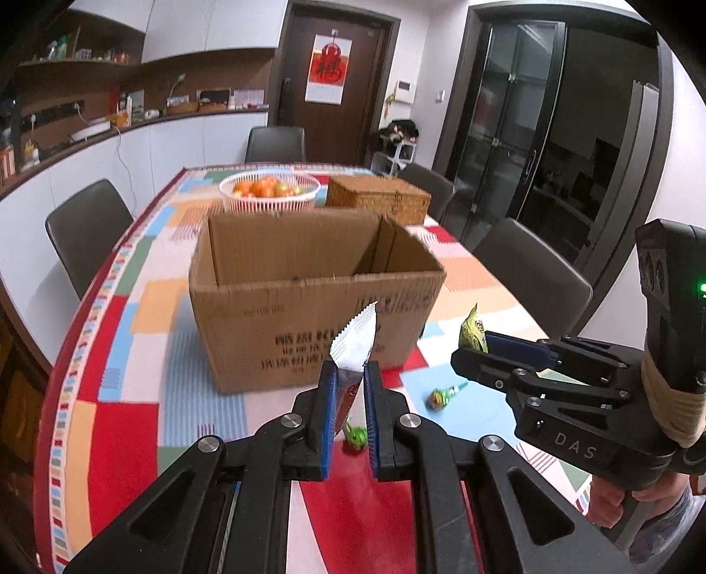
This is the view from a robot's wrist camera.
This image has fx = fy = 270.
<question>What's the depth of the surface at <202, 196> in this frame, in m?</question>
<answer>0.695 metres, roughly.</answer>
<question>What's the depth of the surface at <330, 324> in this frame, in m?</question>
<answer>0.239 metres, roughly.</answer>
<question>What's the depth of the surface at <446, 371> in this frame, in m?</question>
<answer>0.349 metres, roughly.</answer>
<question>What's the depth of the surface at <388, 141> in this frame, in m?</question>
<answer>2.002 metres, roughly.</answer>
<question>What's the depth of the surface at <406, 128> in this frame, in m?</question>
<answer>1.949 metres, roughly.</answer>
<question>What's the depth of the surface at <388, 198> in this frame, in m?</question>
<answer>0.623 metres, roughly.</answer>
